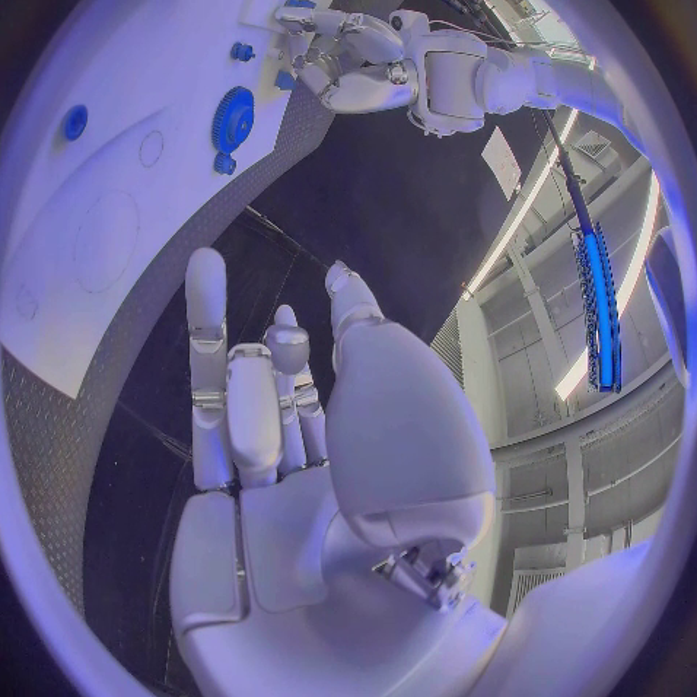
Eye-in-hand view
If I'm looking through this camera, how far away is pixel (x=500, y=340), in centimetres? approximately 253.9 centimetres
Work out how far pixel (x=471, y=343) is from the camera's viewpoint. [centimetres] approximately 201.8 centimetres
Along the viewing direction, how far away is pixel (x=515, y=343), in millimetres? approximately 2311 millimetres
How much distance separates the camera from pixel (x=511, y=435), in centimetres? approximately 181.8 centimetres
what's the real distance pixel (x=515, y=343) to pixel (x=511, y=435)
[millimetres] approximately 1143 millimetres
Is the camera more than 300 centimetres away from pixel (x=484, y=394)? no
